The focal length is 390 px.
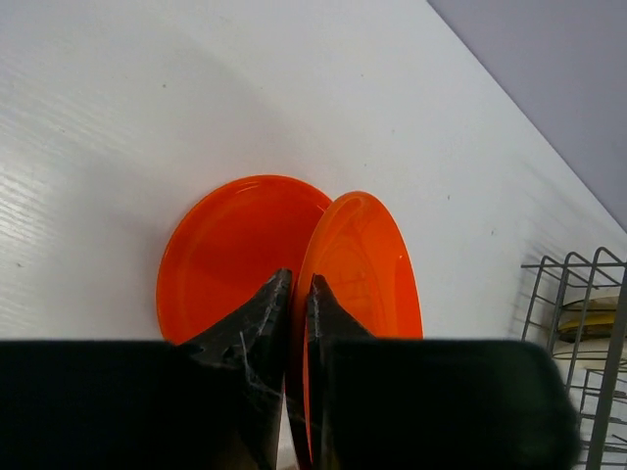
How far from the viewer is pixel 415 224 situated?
0.348m

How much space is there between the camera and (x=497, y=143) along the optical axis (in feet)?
1.340

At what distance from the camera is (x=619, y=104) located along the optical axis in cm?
38.2

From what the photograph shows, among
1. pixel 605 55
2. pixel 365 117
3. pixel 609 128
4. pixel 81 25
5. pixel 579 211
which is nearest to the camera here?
pixel 81 25

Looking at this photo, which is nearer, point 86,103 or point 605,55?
point 86,103

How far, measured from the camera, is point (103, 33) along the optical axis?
212 mm

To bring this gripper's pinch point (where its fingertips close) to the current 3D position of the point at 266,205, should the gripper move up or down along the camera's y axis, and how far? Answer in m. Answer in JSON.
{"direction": "up", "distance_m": 0.039}

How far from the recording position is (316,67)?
0.940 feet

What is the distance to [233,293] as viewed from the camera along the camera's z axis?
9.95 inches

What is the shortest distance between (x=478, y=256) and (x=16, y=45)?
40.0 cm

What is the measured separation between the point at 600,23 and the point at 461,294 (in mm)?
260

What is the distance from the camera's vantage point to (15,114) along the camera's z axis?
0.193 meters

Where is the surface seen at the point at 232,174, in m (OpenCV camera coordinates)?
(-0.053, -0.042, 0.255)

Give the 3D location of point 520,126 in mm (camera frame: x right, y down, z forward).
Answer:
(234, -126, 430)

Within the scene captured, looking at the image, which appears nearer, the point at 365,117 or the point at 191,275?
the point at 191,275

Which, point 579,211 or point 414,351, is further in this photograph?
point 579,211

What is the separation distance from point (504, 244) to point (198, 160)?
340mm

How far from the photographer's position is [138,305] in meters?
0.227

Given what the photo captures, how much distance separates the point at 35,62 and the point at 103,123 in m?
0.041

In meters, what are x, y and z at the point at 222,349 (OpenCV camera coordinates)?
(-0.018, 0.022, 0.075)

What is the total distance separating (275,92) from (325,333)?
0.222 metres

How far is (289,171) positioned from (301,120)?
0.039 metres

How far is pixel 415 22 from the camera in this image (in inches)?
13.31

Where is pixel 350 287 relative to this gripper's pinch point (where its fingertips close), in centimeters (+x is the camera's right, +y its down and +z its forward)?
(2.6, 0.9, 5.5)

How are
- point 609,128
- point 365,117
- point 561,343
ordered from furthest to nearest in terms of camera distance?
point 561,343, point 609,128, point 365,117

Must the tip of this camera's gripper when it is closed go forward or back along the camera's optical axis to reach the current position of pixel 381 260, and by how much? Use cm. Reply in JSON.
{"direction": "forward", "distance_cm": 7.2}

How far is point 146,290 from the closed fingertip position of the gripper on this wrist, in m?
0.124
